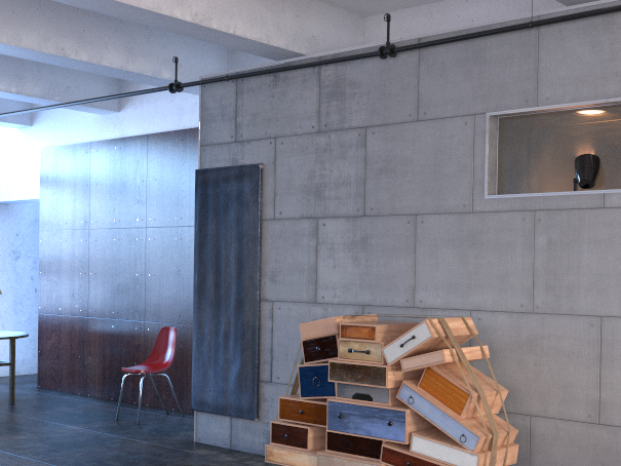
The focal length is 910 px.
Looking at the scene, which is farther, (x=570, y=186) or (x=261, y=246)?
(x=261, y=246)

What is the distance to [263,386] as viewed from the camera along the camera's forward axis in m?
7.81

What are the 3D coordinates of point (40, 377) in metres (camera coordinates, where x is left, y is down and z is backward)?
(3.54, 1.90, -12.13)

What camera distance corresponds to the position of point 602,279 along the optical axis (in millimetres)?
5717

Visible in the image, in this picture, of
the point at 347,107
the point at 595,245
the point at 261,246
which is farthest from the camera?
the point at 261,246

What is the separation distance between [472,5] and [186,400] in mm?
5220

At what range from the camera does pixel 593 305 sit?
5.75m

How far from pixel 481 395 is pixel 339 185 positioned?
2.36 meters

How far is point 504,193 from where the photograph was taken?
20.9ft

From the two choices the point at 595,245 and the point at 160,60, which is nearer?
the point at 595,245

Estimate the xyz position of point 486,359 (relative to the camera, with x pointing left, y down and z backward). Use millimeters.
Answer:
(-1151, 831, -5866)

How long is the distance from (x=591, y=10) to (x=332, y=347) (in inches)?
111

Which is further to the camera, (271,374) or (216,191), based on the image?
(216,191)

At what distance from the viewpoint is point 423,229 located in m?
6.72

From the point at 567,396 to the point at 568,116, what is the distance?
6.15ft

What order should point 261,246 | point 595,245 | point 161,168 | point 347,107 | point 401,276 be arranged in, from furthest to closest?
point 161,168 → point 261,246 → point 347,107 → point 401,276 → point 595,245

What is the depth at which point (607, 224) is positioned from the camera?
5716 millimetres

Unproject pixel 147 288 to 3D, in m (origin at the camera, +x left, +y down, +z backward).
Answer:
(1.88, 0.65, -10.64)

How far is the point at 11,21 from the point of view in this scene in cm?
803

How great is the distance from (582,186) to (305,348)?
2250 millimetres

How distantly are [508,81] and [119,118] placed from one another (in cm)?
612

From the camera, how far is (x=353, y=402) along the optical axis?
6.14 metres

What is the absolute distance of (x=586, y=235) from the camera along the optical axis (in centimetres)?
581
